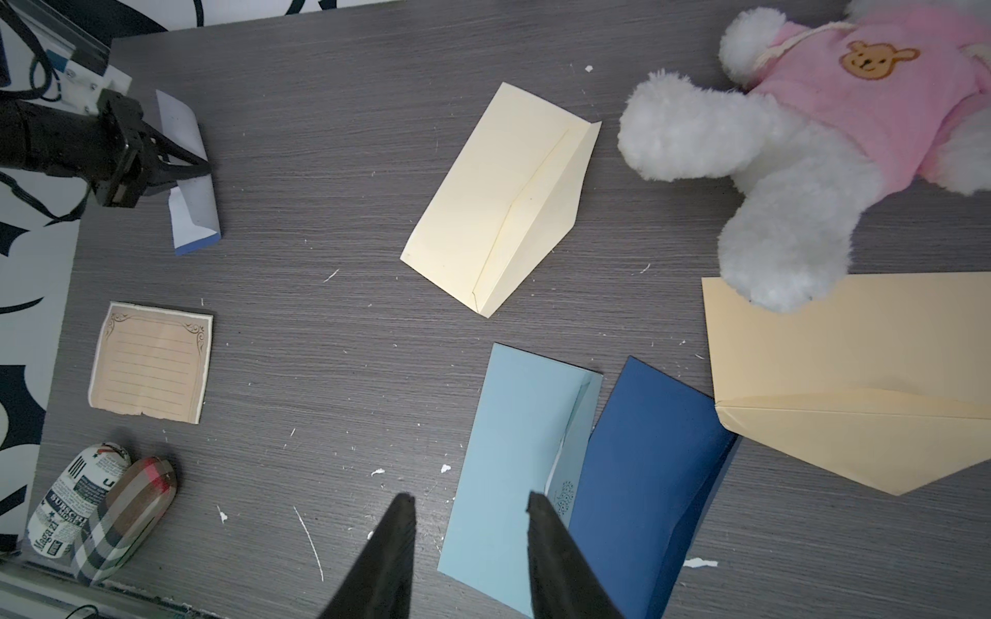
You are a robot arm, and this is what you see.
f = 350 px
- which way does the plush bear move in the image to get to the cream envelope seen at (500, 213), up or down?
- Down.
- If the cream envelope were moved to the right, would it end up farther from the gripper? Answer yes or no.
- Yes.
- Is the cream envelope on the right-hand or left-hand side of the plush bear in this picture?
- Left.
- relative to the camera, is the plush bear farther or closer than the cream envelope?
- Closer.
